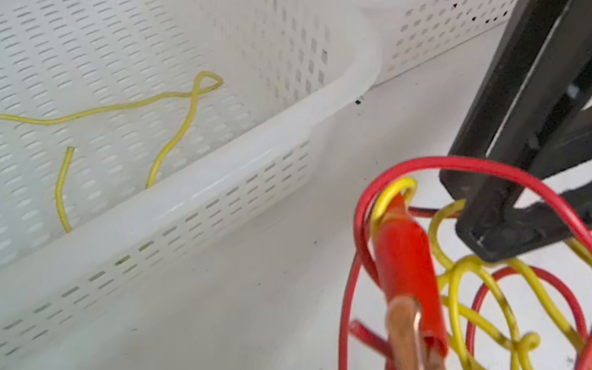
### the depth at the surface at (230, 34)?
377 mm

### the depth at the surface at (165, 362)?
289 mm

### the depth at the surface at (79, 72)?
401 mm

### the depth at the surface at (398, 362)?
88 mm

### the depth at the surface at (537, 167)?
116 mm

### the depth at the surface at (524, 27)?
124 mm

